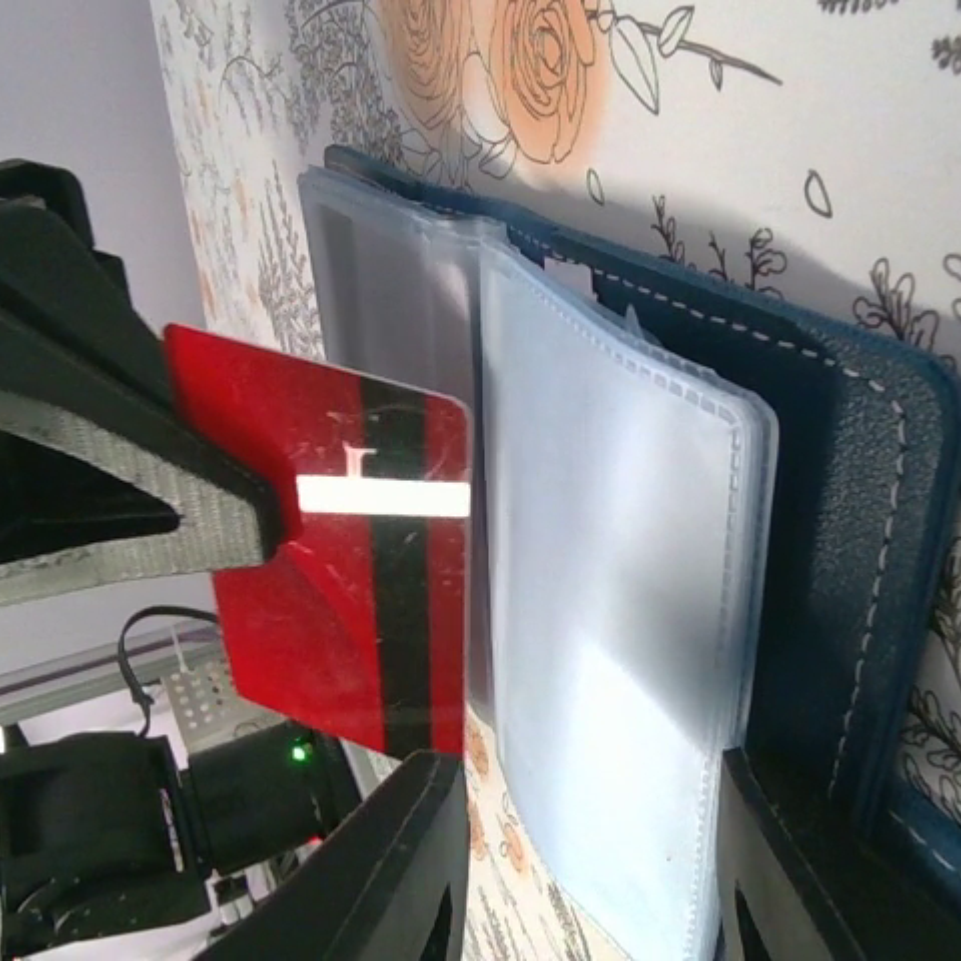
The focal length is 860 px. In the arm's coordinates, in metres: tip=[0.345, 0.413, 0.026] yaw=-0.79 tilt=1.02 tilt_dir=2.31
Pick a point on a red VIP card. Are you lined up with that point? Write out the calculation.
Red VIP card: pixel (345, 611)
Going straight down, the gripper lands at: (675, 763)
Gap right in the picture ~ -0.073 m
Gap up in the picture ~ -0.011 m (as if seen from straight overhead; perspective puts the point's pixel above the landing spot)
Picture right, in the arm's axes = (cos(yaw), sin(yaw)) = (cos(-0.79), sin(-0.79)) = (0.704, -0.710)
Picture up, in the arm's axes = (-sin(yaw), cos(yaw)) = (0.710, 0.704)
Move = gap right * picture right + gap up * picture up = -0.073 * (0.704, -0.710) + (-0.011) * (0.710, 0.704) = (-0.059, 0.044) m
Goal = tip + move = (0.345, 0.413) + (-0.059, 0.044) = (0.286, 0.457) m
Distance to move = sqrt((-0.059)**2 + 0.044**2) = 0.074 m
Lined up (within 0.02 m)? 0.074 >= 0.02, so no
